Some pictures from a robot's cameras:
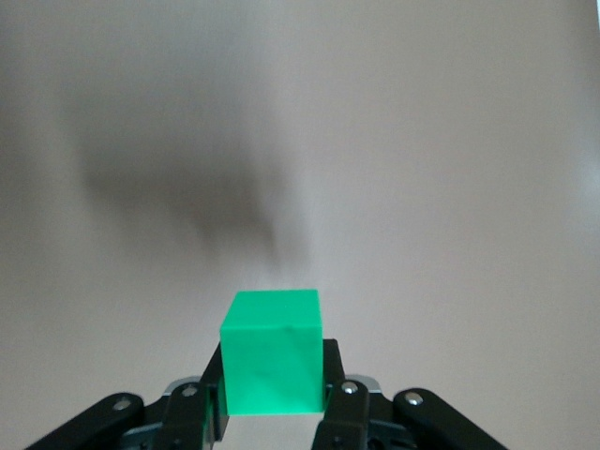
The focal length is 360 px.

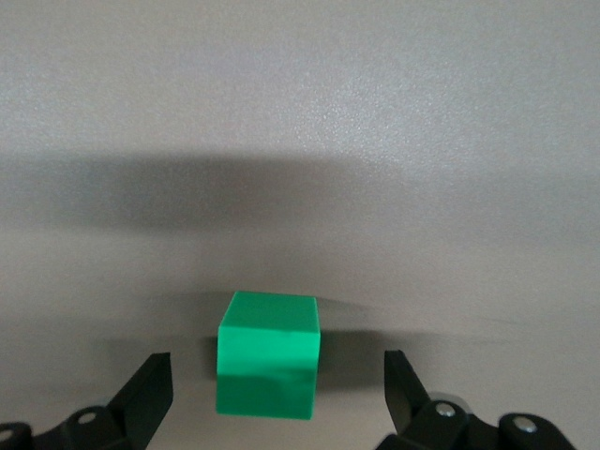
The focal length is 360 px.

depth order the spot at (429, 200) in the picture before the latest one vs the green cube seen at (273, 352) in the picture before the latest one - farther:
spot at (429, 200) in the picture before the latest one
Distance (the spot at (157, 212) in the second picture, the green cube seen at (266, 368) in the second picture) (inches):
2.9
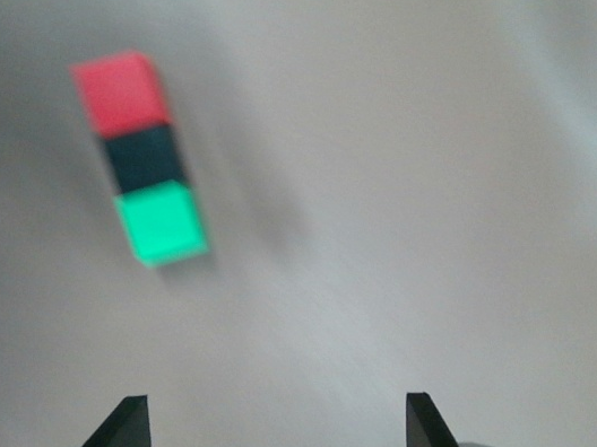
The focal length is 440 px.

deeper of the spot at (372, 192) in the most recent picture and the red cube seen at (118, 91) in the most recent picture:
spot at (372, 192) in the most recent picture
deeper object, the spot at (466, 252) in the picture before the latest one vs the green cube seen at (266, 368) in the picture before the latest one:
spot at (466, 252) in the picture before the latest one
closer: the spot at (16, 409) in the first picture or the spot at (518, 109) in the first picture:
spot at (16, 409) in the first picture
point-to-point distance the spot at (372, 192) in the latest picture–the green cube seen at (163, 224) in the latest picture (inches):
5.2
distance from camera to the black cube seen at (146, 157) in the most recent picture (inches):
8.9
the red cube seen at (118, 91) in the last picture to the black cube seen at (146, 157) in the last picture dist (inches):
1.4
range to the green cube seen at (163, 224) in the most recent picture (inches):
9.0
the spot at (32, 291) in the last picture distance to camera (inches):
10.5
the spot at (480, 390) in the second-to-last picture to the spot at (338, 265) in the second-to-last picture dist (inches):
3.5
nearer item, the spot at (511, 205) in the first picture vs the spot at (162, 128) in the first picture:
spot at (162, 128) in the first picture
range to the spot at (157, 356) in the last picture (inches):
11.0
